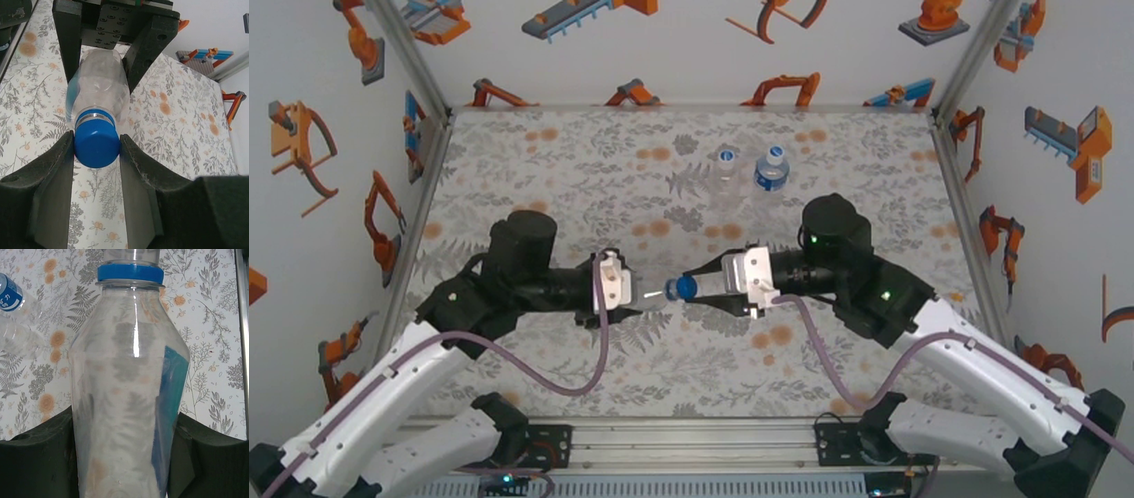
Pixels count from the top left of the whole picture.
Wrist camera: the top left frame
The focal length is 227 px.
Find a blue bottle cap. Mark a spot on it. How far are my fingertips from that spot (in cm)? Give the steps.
Where the fingertips would meet: pixel (97, 138), depth: about 14.9 cm
Blue bottle cap: pixel (96, 143), depth: about 13.8 cm
Ahead = object depth - fingertip depth = 13.8 - 14.9 = -1.1 cm
Right of the fingertips: about -0.1 cm
Down from the fingertips: about 0.1 cm
Distance = sqrt(ahead^2 + right^2 + down^2) = sqrt((-1.1)^2 + (-0.1)^2 + 0.1^2) = 1.1 cm
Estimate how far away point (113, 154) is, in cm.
14.2
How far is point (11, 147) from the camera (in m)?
0.414
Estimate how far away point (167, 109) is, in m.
0.665
